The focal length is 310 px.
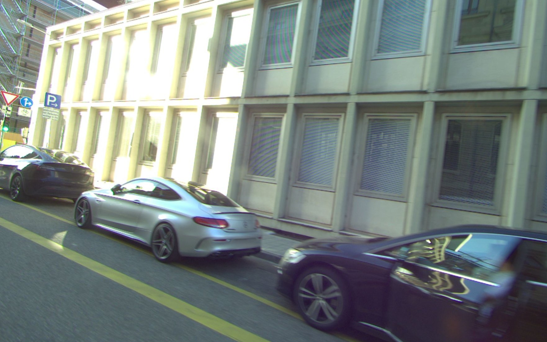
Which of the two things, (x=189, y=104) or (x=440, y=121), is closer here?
(x=440, y=121)

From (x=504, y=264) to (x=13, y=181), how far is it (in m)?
11.6

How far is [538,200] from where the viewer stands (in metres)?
6.41

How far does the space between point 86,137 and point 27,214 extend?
9166mm

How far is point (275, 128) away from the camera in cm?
1199

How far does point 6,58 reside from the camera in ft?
107

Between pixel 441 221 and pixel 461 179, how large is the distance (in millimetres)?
5723

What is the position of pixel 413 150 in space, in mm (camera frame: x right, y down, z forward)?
(3597, -501, 7812)

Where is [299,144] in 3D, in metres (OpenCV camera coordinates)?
(0.81, -0.80, 9.55)

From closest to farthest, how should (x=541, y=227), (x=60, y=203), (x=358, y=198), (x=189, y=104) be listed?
(x=541, y=227), (x=358, y=198), (x=60, y=203), (x=189, y=104)

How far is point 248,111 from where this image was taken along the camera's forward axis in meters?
10.7

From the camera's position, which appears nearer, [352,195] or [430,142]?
[430,142]

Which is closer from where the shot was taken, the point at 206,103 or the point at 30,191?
the point at 30,191

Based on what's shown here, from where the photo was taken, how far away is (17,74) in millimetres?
33294

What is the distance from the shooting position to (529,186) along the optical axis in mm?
6505

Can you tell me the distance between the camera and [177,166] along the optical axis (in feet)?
40.2

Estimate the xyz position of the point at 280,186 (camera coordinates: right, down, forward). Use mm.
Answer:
(225, 450, 9385)

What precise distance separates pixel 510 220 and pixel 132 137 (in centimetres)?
1353

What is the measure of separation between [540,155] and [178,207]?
752 centimetres

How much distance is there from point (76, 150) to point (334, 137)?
1451 cm

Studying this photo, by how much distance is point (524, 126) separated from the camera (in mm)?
6419

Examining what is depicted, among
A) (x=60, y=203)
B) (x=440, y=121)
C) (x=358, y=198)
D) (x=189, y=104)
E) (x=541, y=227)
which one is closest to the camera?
(x=541, y=227)

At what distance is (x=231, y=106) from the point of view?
1086 centimetres
